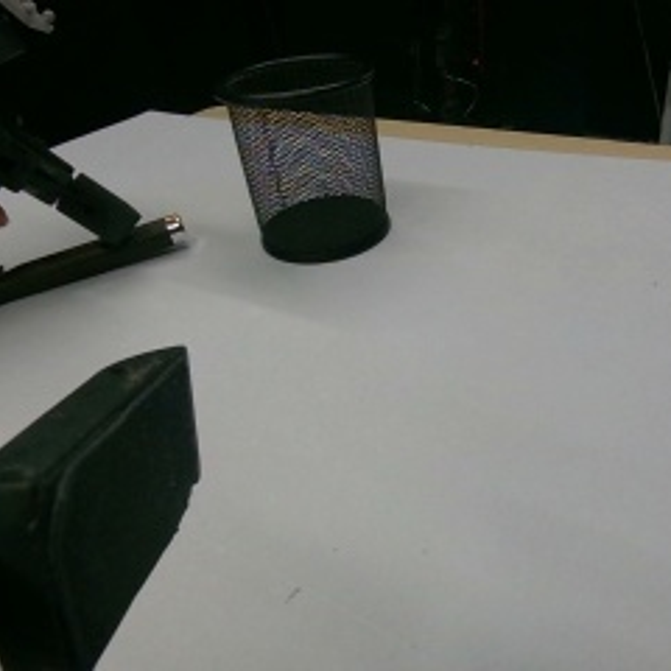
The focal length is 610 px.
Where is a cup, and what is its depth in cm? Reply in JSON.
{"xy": [297, 102], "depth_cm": 30.4}
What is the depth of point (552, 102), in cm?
187.7
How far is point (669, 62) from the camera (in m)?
1.603
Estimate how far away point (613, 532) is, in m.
0.198
